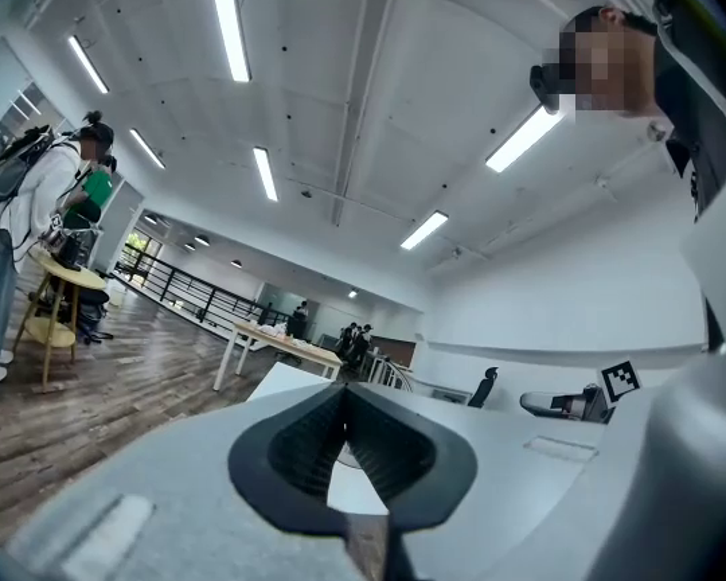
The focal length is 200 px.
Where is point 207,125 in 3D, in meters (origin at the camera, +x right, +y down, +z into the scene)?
(-2.931, -3.205, 2.531)

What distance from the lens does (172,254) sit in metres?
4.05

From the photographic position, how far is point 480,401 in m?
2.21

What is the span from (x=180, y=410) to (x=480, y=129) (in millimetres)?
3857

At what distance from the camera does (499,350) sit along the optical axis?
8.625 feet

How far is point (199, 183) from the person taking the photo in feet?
12.43

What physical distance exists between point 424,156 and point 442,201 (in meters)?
0.79

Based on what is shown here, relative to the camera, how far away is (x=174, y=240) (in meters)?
4.04

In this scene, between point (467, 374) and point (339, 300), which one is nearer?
point (467, 374)

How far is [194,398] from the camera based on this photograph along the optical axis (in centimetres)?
131.8

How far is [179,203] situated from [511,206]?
22.457 ft

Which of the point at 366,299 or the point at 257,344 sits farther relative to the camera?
the point at 366,299

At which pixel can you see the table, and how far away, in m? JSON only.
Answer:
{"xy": [270, 378], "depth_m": 0.728}

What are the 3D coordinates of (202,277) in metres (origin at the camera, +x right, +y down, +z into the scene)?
(-4.089, -0.298, 4.244)

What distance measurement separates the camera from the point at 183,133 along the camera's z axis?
2.74m

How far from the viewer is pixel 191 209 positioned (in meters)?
3.69

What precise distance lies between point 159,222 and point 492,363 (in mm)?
8280
